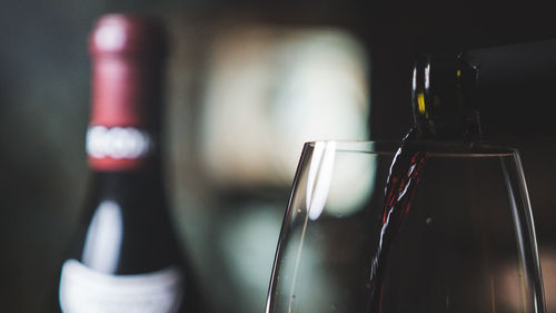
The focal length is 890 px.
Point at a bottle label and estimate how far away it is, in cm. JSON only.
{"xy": [117, 147], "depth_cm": 44.1}
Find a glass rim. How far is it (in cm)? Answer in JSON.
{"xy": [417, 145], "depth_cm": 28.5}
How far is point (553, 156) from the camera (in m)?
0.34
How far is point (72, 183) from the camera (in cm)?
48.4
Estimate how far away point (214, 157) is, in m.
0.48
